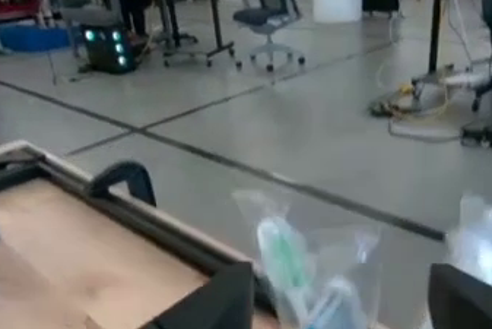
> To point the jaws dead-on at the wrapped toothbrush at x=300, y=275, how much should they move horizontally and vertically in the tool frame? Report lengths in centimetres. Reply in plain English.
Aligning the claw with the wrapped toothbrush at x=300, y=275 in the gripper frame takes 0.9 centimetres to the left and 3.7 centimetres down.
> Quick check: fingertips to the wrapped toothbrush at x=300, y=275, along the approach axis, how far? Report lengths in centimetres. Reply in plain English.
Depth-wise, along the approach, the wrapped toothbrush at x=300, y=275 lies in front of the fingers by 6.7 centimetres.
